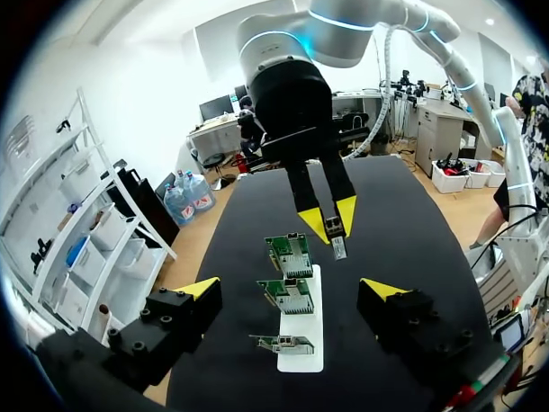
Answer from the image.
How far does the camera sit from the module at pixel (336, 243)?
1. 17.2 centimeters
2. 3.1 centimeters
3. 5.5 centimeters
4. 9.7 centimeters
1
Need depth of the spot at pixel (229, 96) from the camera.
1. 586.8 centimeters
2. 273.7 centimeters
2
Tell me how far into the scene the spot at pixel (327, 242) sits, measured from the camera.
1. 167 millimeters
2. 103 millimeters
1
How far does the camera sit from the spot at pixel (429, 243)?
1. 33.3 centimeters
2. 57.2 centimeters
1
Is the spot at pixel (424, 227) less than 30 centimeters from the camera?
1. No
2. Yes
1
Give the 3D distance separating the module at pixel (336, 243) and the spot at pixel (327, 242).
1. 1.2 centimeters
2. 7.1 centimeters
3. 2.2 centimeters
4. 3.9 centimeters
1
